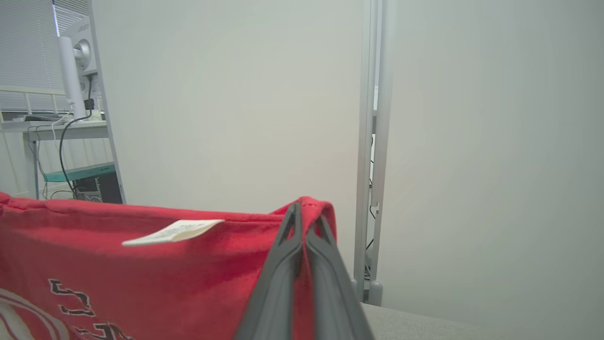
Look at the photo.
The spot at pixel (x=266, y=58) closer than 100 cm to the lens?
yep
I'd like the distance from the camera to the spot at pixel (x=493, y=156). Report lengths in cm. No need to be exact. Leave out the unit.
54
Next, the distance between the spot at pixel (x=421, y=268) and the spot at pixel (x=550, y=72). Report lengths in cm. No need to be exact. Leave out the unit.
54
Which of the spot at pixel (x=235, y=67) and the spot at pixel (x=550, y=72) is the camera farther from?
spot at pixel (x=235, y=67)
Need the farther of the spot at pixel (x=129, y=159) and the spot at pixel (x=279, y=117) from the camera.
spot at pixel (x=129, y=159)
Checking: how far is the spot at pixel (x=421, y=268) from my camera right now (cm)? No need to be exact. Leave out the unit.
66
